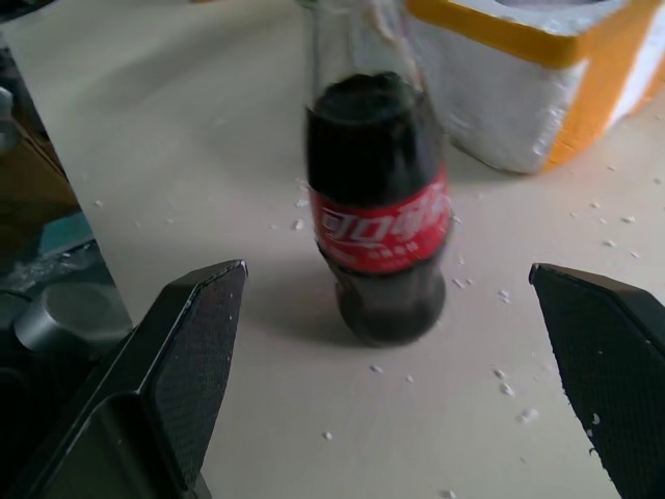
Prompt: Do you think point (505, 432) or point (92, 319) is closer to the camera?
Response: point (505, 432)

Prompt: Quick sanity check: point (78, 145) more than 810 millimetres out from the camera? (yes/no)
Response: no

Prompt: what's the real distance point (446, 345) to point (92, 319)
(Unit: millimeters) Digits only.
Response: 375

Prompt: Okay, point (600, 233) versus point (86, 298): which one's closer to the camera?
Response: point (600, 233)

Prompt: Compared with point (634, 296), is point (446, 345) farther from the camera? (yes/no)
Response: yes

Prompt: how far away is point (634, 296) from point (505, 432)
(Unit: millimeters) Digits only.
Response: 140

